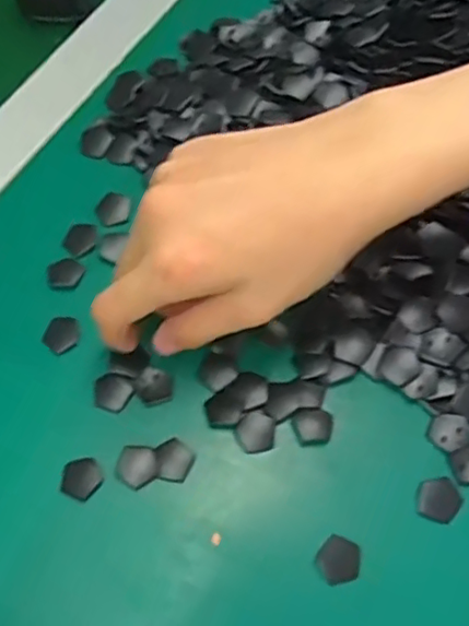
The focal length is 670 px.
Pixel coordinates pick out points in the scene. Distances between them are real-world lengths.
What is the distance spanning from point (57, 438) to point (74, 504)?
0.104ft

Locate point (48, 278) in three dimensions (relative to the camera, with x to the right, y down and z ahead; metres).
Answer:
(-0.097, -0.018, 0.340)

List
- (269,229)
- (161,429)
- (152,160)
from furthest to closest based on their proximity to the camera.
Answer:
(152,160) > (161,429) > (269,229)

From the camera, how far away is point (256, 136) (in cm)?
27.8

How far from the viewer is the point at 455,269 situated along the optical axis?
33.1cm

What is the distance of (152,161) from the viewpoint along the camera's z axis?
372mm

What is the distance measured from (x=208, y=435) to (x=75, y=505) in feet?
0.222

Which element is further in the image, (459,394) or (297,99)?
(297,99)

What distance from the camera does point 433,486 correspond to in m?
0.300

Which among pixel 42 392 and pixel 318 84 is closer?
pixel 42 392

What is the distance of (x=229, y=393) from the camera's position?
0.320 metres

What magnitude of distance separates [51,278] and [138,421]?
9.1 centimetres

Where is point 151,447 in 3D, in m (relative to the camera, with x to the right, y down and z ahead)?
(-0.039, 0.062, 0.305)

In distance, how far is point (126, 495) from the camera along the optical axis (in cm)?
29.6

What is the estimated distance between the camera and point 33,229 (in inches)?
13.86

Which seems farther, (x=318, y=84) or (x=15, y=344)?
(x=318, y=84)

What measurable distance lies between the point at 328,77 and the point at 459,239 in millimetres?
123

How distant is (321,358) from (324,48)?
0.192 metres

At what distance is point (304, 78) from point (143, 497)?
9.76 inches

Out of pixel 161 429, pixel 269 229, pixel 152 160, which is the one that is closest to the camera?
pixel 269 229

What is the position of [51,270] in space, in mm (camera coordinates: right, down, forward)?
(-96, -22, 342)

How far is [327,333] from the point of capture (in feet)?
1.073

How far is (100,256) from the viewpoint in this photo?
1.133ft
